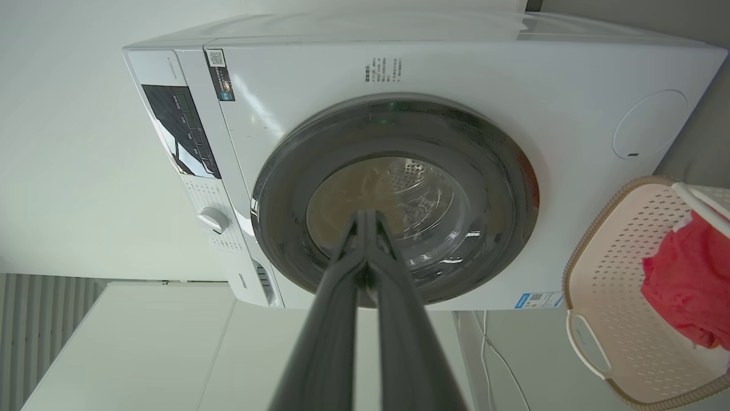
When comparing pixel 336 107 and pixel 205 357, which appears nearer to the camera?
pixel 336 107

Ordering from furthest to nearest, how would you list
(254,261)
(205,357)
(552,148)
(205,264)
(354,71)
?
1. (205,264)
2. (205,357)
3. (254,261)
4. (552,148)
5. (354,71)

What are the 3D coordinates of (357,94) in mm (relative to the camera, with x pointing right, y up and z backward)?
(-6, 147, -384)

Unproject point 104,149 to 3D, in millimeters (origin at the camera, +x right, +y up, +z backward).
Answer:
(-1167, 239, -1249)

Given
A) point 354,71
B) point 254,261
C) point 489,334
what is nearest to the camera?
point 354,71

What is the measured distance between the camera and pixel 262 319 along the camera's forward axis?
1.54 metres

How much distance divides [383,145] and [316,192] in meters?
0.16

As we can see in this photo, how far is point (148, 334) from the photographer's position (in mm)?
1522

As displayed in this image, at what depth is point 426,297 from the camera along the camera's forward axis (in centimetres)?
62.5

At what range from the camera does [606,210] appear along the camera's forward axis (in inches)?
16.85

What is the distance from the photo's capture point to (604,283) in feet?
1.67

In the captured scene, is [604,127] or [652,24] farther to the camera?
[652,24]

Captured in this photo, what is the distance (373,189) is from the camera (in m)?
0.55

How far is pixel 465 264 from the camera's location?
1.875 ft

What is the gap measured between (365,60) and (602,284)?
574 millimetres

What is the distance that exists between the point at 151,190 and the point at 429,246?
1.43 meters

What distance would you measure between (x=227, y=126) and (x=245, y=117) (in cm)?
3.4

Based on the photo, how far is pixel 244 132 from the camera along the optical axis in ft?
1.39

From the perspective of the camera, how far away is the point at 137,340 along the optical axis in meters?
1.49

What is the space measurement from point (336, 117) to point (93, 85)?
1268 millimetres

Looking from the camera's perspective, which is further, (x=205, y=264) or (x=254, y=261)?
(x=205, y=264)

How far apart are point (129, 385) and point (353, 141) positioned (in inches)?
67.28

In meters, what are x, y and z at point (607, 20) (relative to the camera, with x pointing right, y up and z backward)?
(0.526, 0.389, -0.574)
